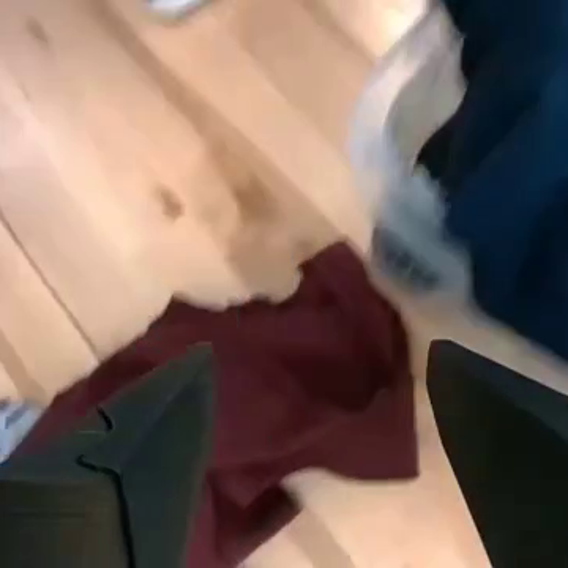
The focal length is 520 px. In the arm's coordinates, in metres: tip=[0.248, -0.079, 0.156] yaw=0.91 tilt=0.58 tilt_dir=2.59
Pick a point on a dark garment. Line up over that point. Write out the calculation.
Dark garment: pixel (313, 357)
Spot straight below the gripper: (328, 386)
Gap right in the picture ≈ -0.007 m
Gap up in the picture ≈ 0.014 m
Picture right, in the arm's axes = (cos(yaw), sin(yaw)) = (cos(0.91), sin(0.91)) = (0.614, 0.790)
Picture up, in the arm's axes = (-sin(yaw), cos(yaw)) = (-0.790, 0.614)
Move = gap right · picture right + gap up · picture up = -0.007 · (0.614, 0.790) + 0.014 · (-0.790, 0.614) = (-0.015, 0.003) m
New position = tip + move = (0.248, -0.079) + (-0.015, 0.003) = (0.233, -0.076) m
Length of the move = √((-0.015)² + 0.003²) = 0.015 m
Already lined up (within 0.02 m)? 0.015 < 0.02, so yes
